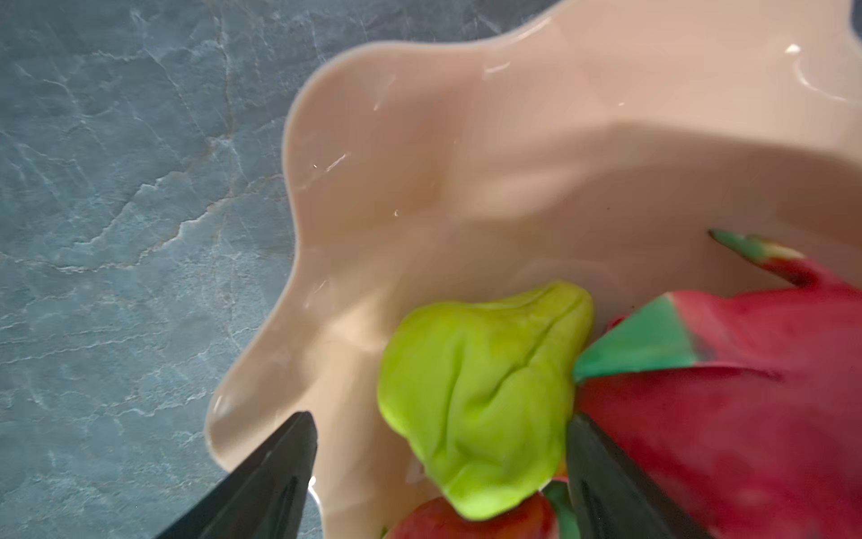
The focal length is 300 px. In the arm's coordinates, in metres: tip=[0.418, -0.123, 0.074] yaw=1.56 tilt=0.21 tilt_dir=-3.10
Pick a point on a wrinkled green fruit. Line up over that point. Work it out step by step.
Wrinkled green fruit: pixel (481, 396)
Where the gripper would land: (433, 434)
Error right in the image ≈ 0.014 m
Error up in the image ≈ 0.014 m
Image right, in the arm's axes = (cos(yaw), sin(yaw)) = (cos(1.56), sin(1.56)) = (0.011, 1.000)
Image up, in the arm's axes = (-sin(yaw), cos(yaw)) = (-1.000, 0.011)
Move = error right × image right + error up × image up = 0.014 × (0.011, 1.000) + 0.014 × (-1.000, 0.011) = (-0.014, 0.014) m
Goal = tip + move = (0.418, -0.123) + (-0.014, 0.014) = (0.404, -0.109) m
Distance to move = √((-0.014)² + 0.014²) = 0.01980 m
Lined up to begin with (within 0.02 m)? 0.01980 < 0.02, so yes
